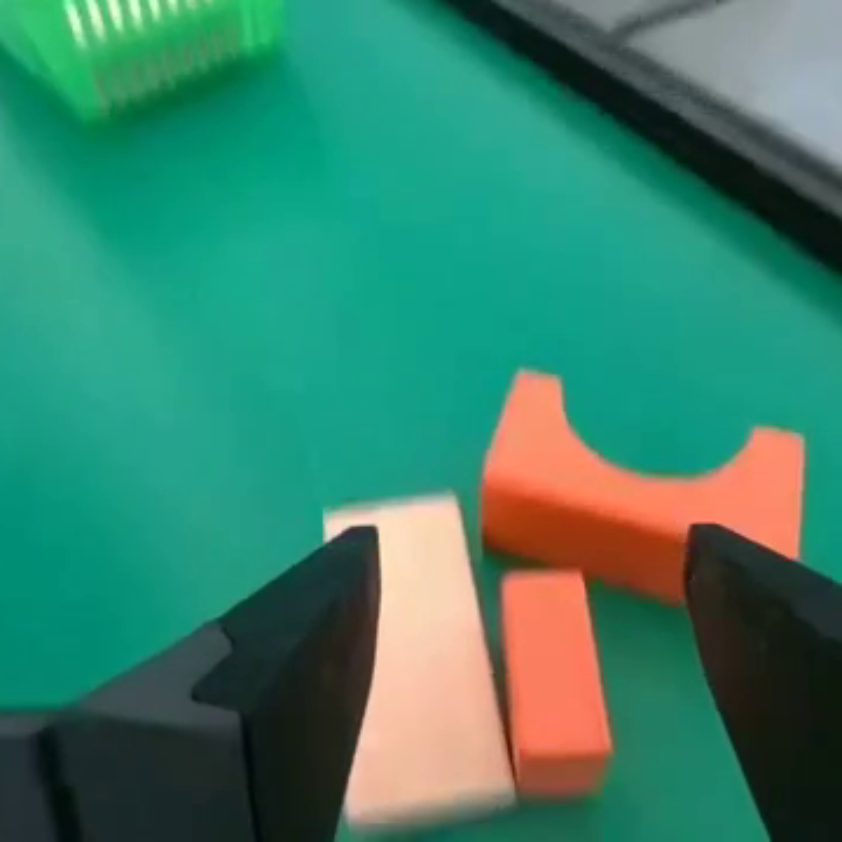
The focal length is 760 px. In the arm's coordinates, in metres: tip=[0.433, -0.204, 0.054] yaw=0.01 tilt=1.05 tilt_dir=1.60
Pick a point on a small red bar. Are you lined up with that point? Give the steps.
Small red bar: pixel (553, 679)
Spot straight below the gripper: (522, 645)
Gap right in the image ≈ 0.005 m
Gap up in the image ≈ -0.006 m
Image right, in the arm's axes = (cos(yaw), sin(yaw)) = (cos(0.01), sin(0.01)) = (1.000, 0.010)
Image up, in the arm's axes = (-sin(yaw), cos(yaw)) = (-0.010, 1.000)
Move = gap right × image right + gap up × image up = 0.005 × (1.000, 0.010) + (-0.006) × (-0.010, 1.000) = (0.005, -0.006) m
Goal = tip + move = (0.433, -0.204) + (0.005, -0.006) = (0.438, -0.210) m
Distance to move = √(0.005² + (-0.006)²) = 0.008 m
Lined up (within 0.02 m)? 0.008 < 0.02, so yes
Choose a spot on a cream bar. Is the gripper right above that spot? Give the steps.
Cream bar: pixel (417, 656)
Spot straight below the gripper: (522, 645)
Gap right in the image ≈ -0.020 m
Gap up in the image ≈ 0.002 m
Image right, in the arm's axes = (cos(yaw), sin(yaw)) = (cos(0.01), sin(0.01)) = (1.000, 0.010)
Image up, in the arm's axes = (-sin(yaw), cos(yaw)) = (-0.010, 1.000)
Move = gap right × image right + gap up × image up = -0.020 × (1.000, 0.010) + 0.002 × (-0.010, 1.000) = (-0.020, 0.002) m
Goal = tip + move = (0.433, -0.204) + (-0.020, 0.002) = (0.413, -0.202) m
Distance to move = √((-0.020)² + 0.002²) = 0.02010 m
Lined up (within 0.02 m)? 0.02010 ≥ 0.02, so no
